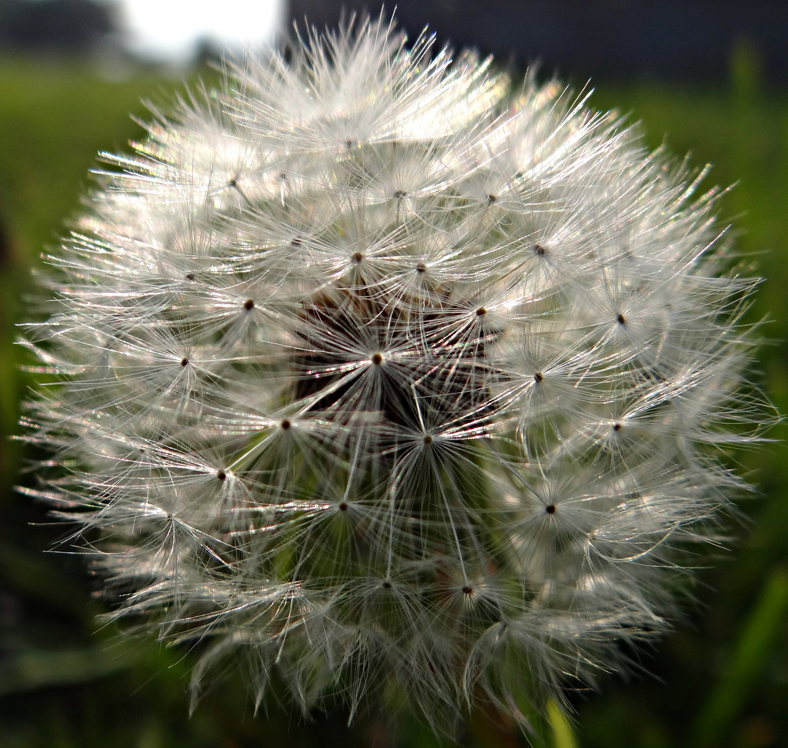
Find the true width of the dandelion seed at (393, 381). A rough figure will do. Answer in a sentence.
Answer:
The true width of the dandelion seed at (393, 381) is 0.04 m.
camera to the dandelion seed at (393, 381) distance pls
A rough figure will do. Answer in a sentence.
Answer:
From the lens, the dandelion seed at (393, 381) is about 0.06 m away.
